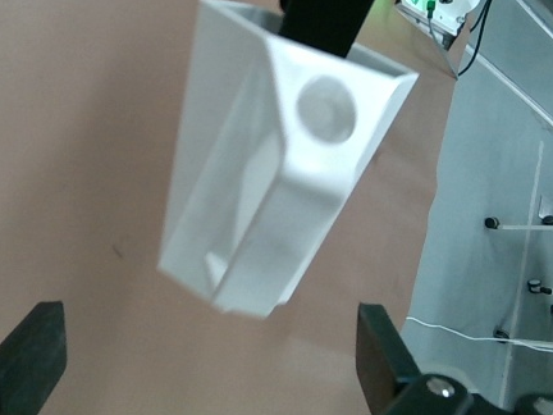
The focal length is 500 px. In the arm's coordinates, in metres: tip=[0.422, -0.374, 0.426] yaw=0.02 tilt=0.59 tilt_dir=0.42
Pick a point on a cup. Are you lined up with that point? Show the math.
Cup: at (264, 194)
Spot straight below the gripper: (24, 252)
Error right in the image ~ 0.048 m
Error up in the image ~ 0.047 m
Image right, in the arm's axes = (cos(yaw), sin(yaw)) = (cos(0.02), sin(0.02)) = (1.000, 0.020)
Image up, in the arm's axes = (-sin(yaw), cos(yaw)) = (-0.020, 1.000)
Move = error right * image right + error up * image up = 0.048 * (1.000, 0.020) + 0.047 * (-0.020, 1.000) = (0.047, 0.048) m
New position = tip + move = (0.422, -0.374) + (0.047, 0.048) = (0.469, -0.326) m
Length of the move = sqrt(0.047**2 + 0.048**2) = 0.067 m
Lined up (within 0.02 m)? 0.067 >= 0.02, so no
